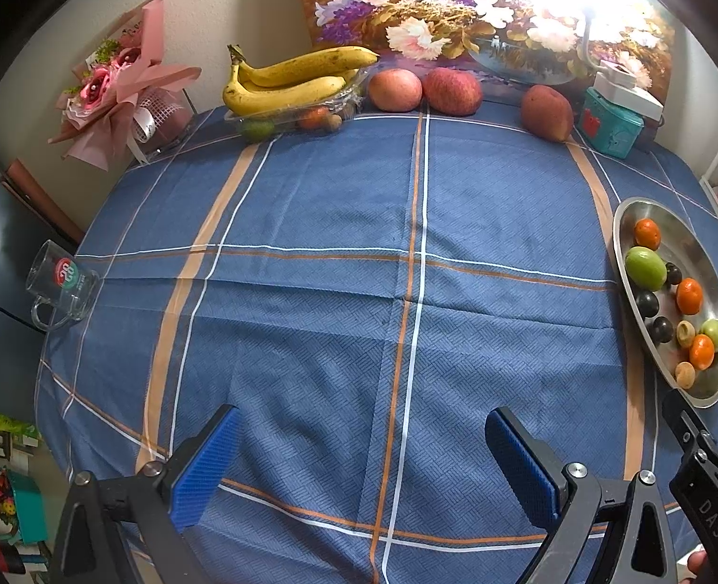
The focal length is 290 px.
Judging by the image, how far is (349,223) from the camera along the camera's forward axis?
0.257 m

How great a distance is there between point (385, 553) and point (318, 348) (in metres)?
0.158

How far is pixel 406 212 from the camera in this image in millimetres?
254

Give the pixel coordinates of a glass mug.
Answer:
(64,284)

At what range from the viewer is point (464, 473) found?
15.4 centimetres

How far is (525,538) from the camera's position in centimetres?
12.0

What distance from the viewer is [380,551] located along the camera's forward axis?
135 millimetres

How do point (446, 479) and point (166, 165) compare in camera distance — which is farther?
point (166, 165)

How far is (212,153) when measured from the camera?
14.69 inches

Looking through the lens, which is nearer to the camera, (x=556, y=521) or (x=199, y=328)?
(x=556, y=521)

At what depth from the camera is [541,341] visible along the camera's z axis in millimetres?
185

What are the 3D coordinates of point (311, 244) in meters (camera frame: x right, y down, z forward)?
(-0.041, -0.042, 0.253)

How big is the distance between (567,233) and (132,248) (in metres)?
0.520

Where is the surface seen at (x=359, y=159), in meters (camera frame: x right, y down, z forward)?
(0.001, -0.147, 0.297)

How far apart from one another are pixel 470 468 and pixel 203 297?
0.868 feet

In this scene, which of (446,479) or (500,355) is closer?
(446,479)

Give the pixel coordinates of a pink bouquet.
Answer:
(121, 106)

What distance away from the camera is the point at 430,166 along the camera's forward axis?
0.277 metres

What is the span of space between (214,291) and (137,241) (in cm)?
20.0
